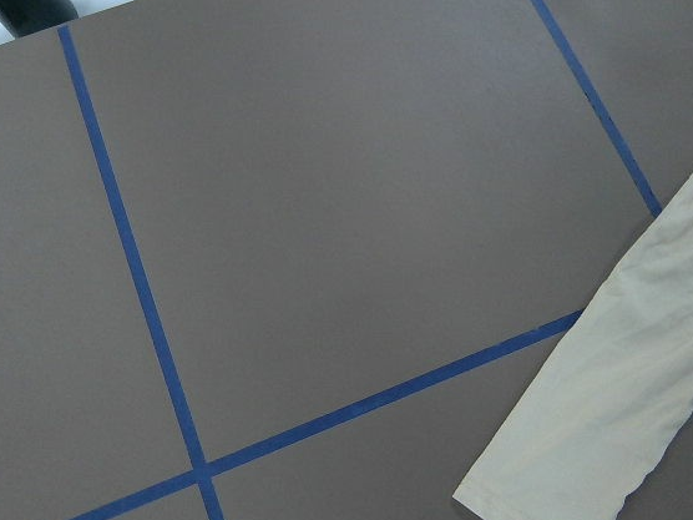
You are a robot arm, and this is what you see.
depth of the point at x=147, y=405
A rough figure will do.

417 mm

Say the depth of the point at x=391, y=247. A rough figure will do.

451 mm

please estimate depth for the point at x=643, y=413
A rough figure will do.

417 mm

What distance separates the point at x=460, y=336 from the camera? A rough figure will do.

434 mm

